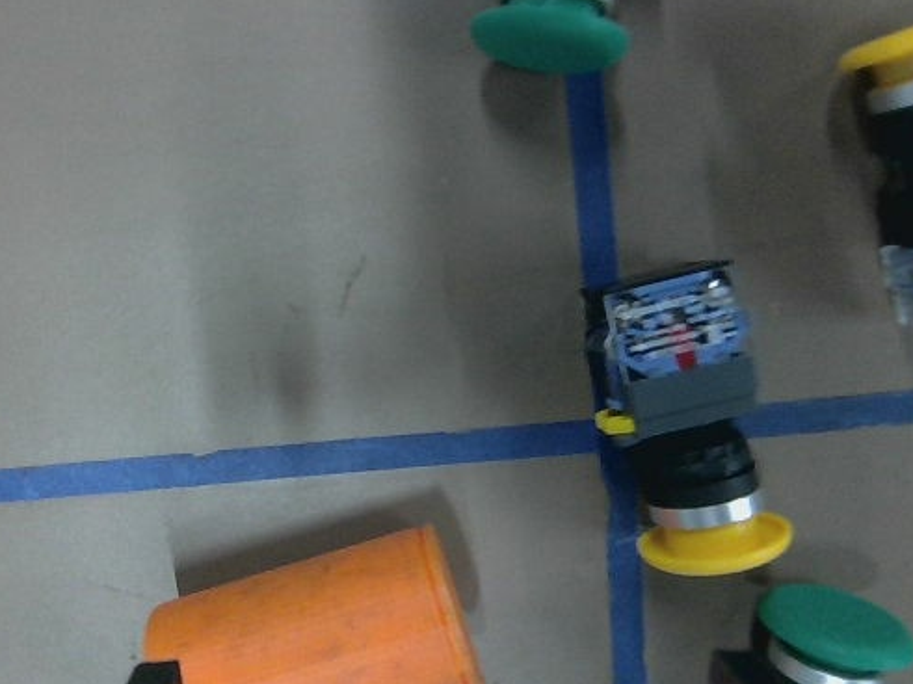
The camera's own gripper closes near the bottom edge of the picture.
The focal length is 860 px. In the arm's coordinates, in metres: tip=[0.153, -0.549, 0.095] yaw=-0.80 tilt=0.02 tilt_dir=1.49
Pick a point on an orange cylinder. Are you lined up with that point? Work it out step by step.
Orange cylinder: at (331, 644)
Spot straight below the gripper: (426, 578)
Error right in the image ≈ -0.024 m
Error up in the image ≈ -0.014 m
Image right, in the arm's axes = (cos(yaw), sin(yaw)) = (cos(-0.80), sin(-0.80)) = (0.697, -0.717)
Image up, in the arm's axes = (-sin(yaw), cos(yaw)) = (0.717, 0.697)
Move = error right × image right + error up × image up = -0.024 × (0.697, -0.717) + (-0.014) × (0.717, 0.697) = (-0.027, 0.007) m
New position = tip + move = (0.153, -0.549) + (-0.027, 0.007) = (0.126, -0.542) m
Length of the move = √((-0.027)² + 0.007²) = 0.028 m
Lined up (within 0.02 m)? 0.028 ≥ 0.02, so no
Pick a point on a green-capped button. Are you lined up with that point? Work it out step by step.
Green-capped button: at (835, 629)
Spot straight below the gripper: (426, 578)
Error right in the image ≈ 0.108 m
Error up in the image ≈ -0.020 m
Image right, in the arm's axes = (cos(yaw), sin(yaw)) = (cos(-0.80), sin(-0.80)) = (0.697, -0.717)
Image up, in the arm's axes = (-sin(yaw), cos(yaw)) = (0.717, 0.697)
Move = error right × image right + error up × image up = 0.108 × (0.697, -0.717) + (-0.020) × (0.717, 0.697) = (0.061, -0.091) m
New position = tip + move = (0.153, -0.549) + (0.061, -0.091) = (0.214, -0.640) m
Length of the move = √(0.061² + (-0.091)²) = 0.110 m
Lined up (within 0.02 m)? 0.110 ≥ 0.02, so no
